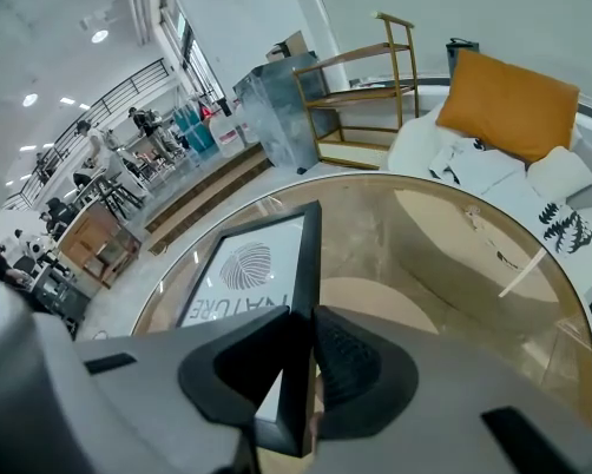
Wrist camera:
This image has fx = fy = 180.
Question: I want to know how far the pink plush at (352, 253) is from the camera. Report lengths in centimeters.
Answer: The camera can't see the pink plush from here.

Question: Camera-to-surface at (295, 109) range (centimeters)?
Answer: Somewhere near 103.3 cm.

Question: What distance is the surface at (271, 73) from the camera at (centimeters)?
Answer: Close to 84.1 cm.

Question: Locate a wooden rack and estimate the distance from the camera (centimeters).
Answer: (361, 79), 109.2 cm

